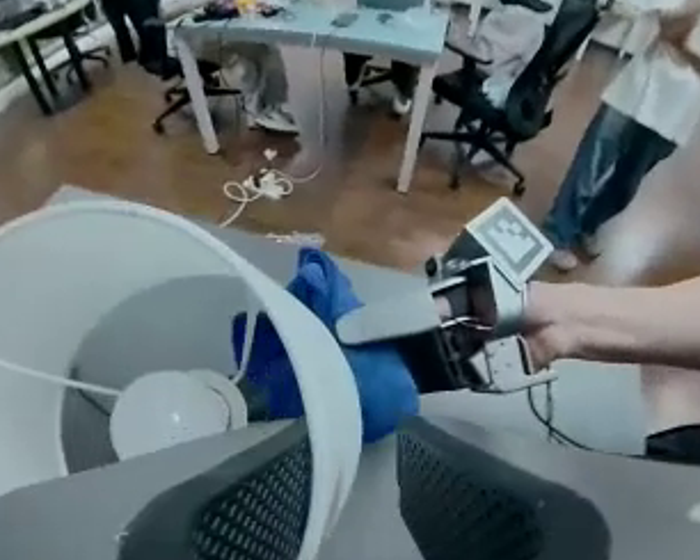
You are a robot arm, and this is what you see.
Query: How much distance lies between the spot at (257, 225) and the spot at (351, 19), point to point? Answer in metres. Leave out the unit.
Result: 1.00
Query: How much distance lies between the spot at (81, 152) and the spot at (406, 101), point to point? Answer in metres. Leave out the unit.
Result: 2.16
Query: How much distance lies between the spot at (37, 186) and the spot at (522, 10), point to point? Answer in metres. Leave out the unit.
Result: 2.94
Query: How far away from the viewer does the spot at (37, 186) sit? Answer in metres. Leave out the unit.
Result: 1.67
